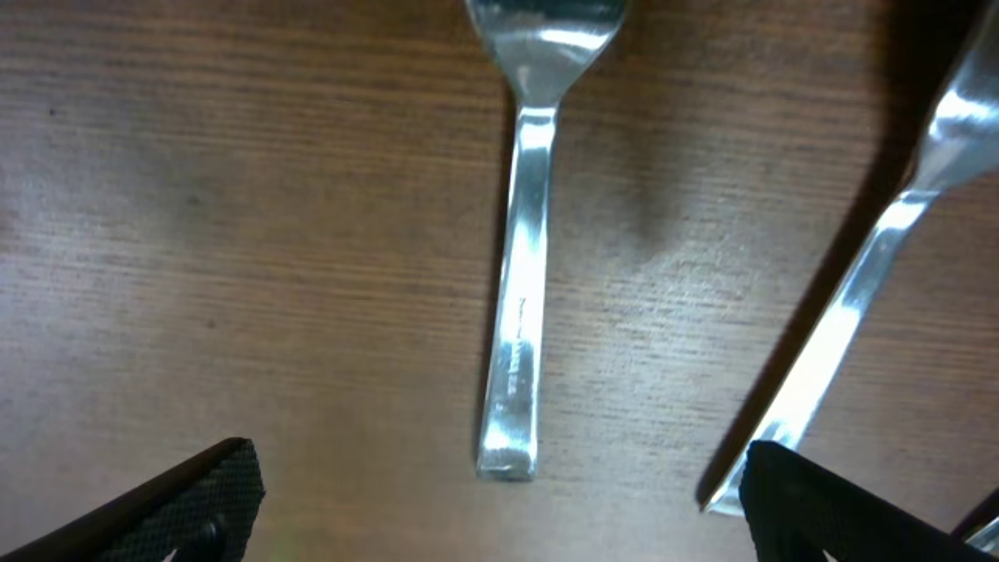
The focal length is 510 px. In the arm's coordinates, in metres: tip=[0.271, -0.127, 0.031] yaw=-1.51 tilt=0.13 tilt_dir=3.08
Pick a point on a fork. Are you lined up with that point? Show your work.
Fork: at (523, 281)
Where the gripper would land: (498, 333)
Gap right in the picture ≈ 0.006 m
Gap up in the picture ≈ 0.016 m
Picture right, in the arm's axes = (cos(yaw), sin(yaw)) = (cos(-1.51), sin(-1.51)) = (0.061, -0.998)
Picture up, in the arm's axes = (-sin(yaw), cos(yaw)) = (0.998, 0.061)
Move = gap right × picture right + gap up × picture up = 0.006 × (0.061, -0.998) + 0.016 × (0.998, 0.061) = (0.016, -0.005) m
Goal = tip + move = (0.271, -0.127) + (0.016, -0.005) = (0.287, -0.132) m
Length of the move = √(0.016² + (-0.005)²) = 0.017 m
Lined up (within 0.02 m)? 0.017 < 0.02, so yes
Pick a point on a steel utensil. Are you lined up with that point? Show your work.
Steel utensil: at (874, 281)
Where the gripper would land: (498, 333)
Gap right in the picture ≈ 0.086 m
Gap up in the picture ≈ 0.019 m
Picture right, in the arm's axes = (cos(yaw), sin(yaw)) = (cos(-1.51), sin(-1.51)) = (0.061, -0.998)
Picture up, in the arm's axes = (-sin(yaw), cos(yaw)) = (0.998, 0.061)
Move = gap right × picture right + gap up × picture up = 0.086 × (0.061, -0.998) + 0.019 × (0.998, 0.061) = (0.024, -0.085) m
Goal = tip + move = (0.271, -0.127) + (0.024, -0.085) = (0.295, -0.212) m
Length of the move = √(0.024² + (-0.085)²) = 0.088 m
Lined up (within 0.02 m)? 0.088 ≥ 0.02, so no
